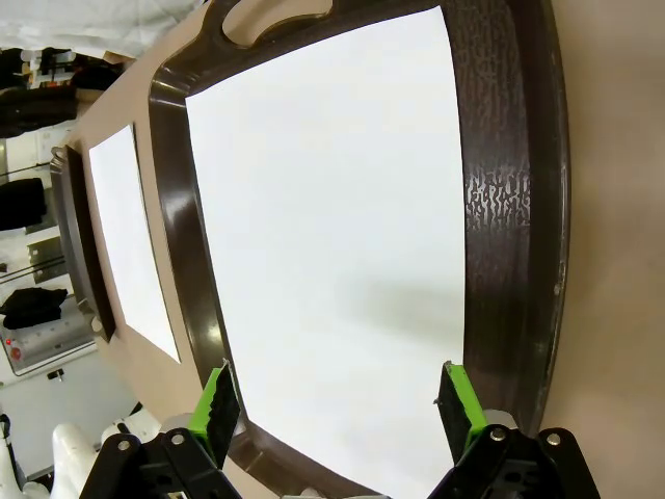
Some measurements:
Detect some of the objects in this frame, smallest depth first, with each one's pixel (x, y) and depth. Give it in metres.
brown plastic tray: [506, 56]; 0.118 m
white paper sheet: [329, 172]; 0.190 m
white paper sheet: [114, 165]; 0.423 m
brown plastic tray: [78, 245]; 0.695 m

